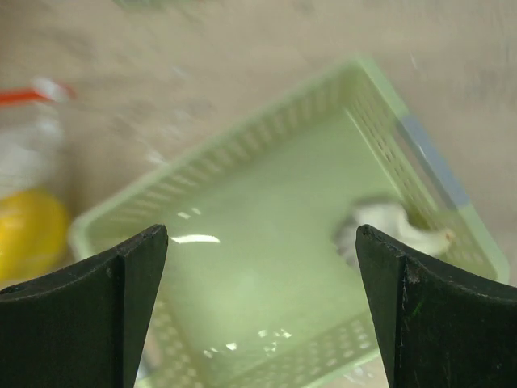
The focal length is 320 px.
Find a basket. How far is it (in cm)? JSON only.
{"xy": [261, 307], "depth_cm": 33.0}
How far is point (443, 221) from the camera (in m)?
0.260
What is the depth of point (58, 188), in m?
0.316
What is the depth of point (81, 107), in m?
0.390
